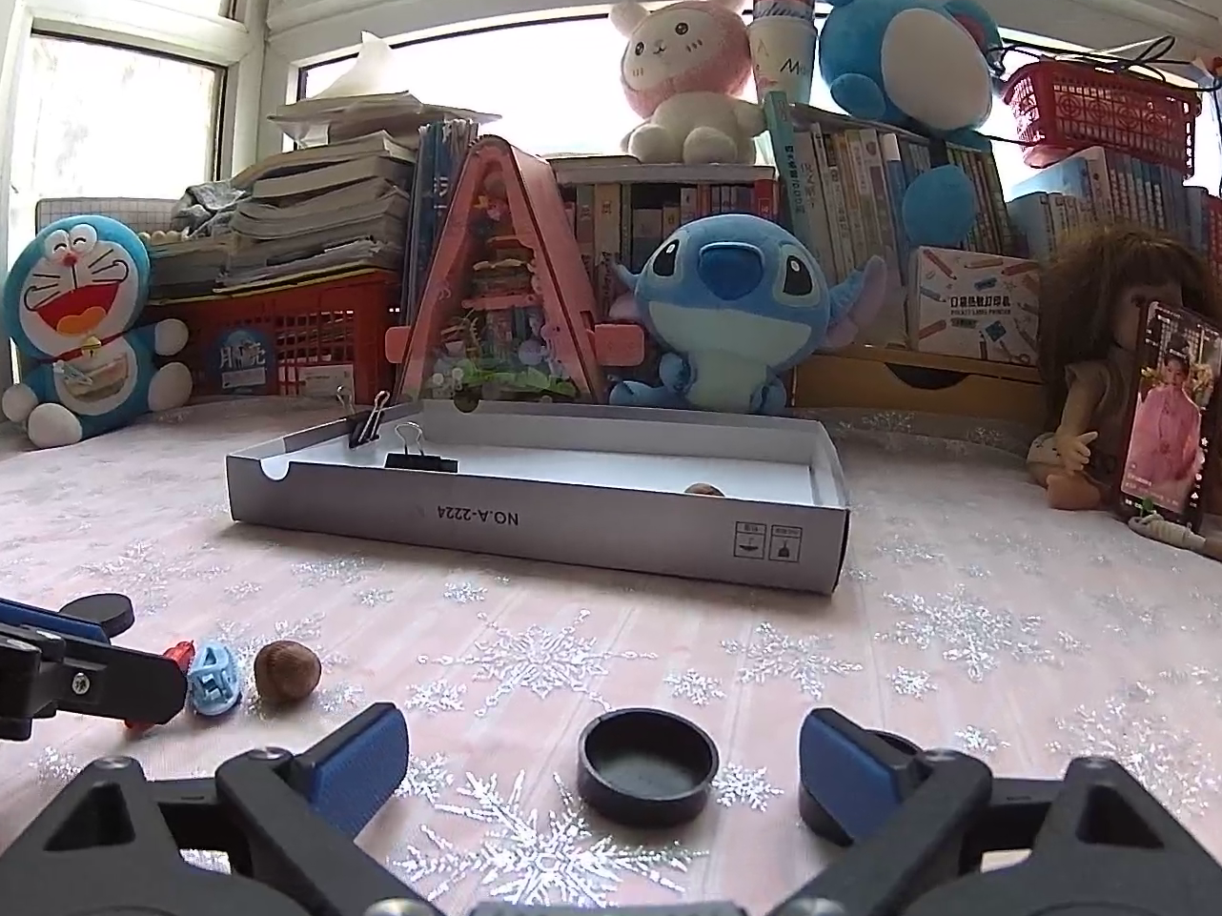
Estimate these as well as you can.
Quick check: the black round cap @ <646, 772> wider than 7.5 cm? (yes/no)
No.

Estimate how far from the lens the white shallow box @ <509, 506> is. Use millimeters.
Its depth is about 296 mm.

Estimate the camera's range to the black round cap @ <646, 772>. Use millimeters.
168 mm from the camera.

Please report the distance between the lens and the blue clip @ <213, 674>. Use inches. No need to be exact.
Looks like 7 in.

